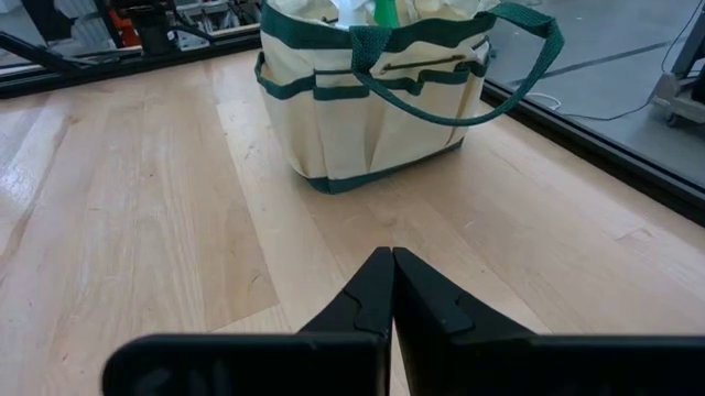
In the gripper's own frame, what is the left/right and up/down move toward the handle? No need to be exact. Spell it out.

left zero centimetres; up seven centimetres

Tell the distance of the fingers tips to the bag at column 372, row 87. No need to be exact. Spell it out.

fourteen centimetres

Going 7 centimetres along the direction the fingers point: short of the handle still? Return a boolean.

true

